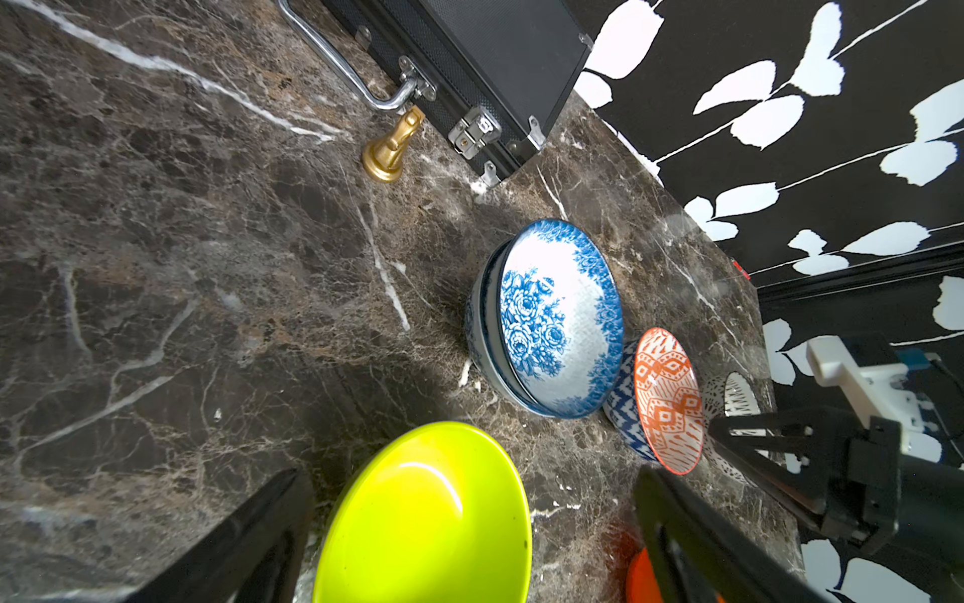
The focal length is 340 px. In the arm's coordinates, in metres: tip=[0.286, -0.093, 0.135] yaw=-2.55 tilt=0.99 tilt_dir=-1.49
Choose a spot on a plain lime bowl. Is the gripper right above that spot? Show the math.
Plain lime bowl: at (425, 517)
Going straight down, the gripper lands at: (377, 463)
Offset right in the picture: about 0.048 m
Offset up in the picture: about -0.032 m
Picture right, in the arm's axes = (cos(yaw), sin(yaw)) = (cos(-2.55), sin(-2.55)) = (-0.830, -0.558)
Picture up, in the arm's axes = (-sin(yaw), cos(yaw)) = (0.558, -0.830)
Move = offset right * picture right + offset up * picture up = 0.048 * (-0.830, -0.558) + (-0.032) * (0.558, -0.830) = (-0.058, 0.000) m
Goal = tip + move = (0.286, -0.093) + (-0.058, 0.000) = (0.228, -0.093) m
Distance to move = sqrt((-0.058)^2 + 0.000^2) = 0.058 m
Lined up (within 0.02 m)? 0.058 >= 0.02, so no
